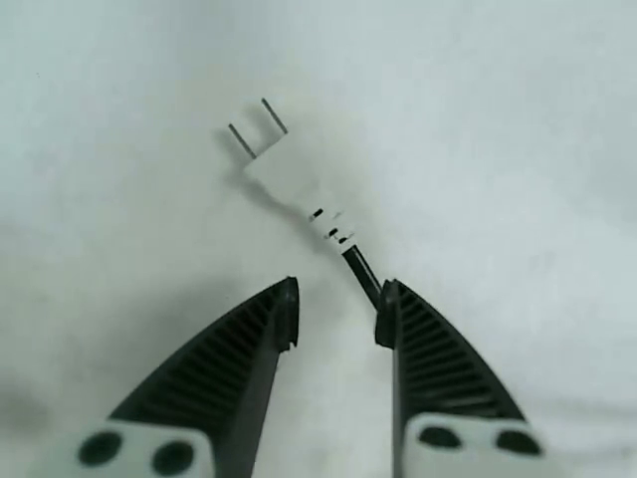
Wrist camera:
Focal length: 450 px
I'm checking: the white two-prong plug near x=284, y=168 further than 9 inches from the camera?
A: No
B: Yes
-> A
What's the range from the camera to the spot at pixel x=388, y=56?
A: 11.1 inches
B: 6.1 inches
-> B
Of the spot at pixel x=148, y=344 and the spot at pixel x=290, y=328, which is a longer way from the camera?
A: the spot at pixel x=148, y=344
B: the spot at pixel x=290, y=328
-> A
depth of the spot at pixel x=97, y=141
A: 6.7 inches
B: 9.5 inches
-> A
Please report the distance between the lens and the spot at pixel x=35, y=156.
A: 10.6 inches
B: 4.4 inches
C: 6.8 inches
-> C
